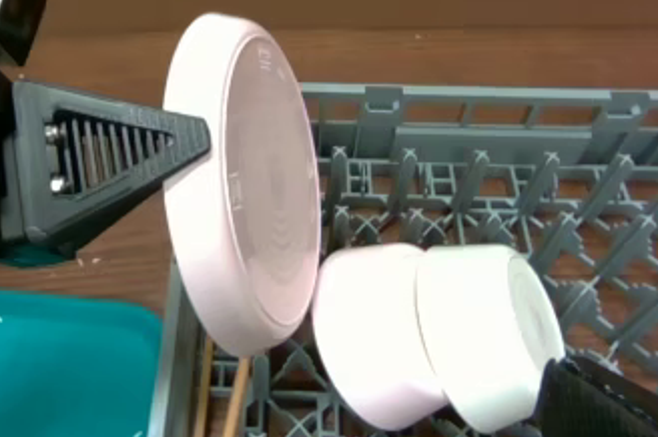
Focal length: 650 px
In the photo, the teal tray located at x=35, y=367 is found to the left of the gripper.
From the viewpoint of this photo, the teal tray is 49 cm away.
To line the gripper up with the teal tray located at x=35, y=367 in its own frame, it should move 15 cm to the left and 28 cm down.
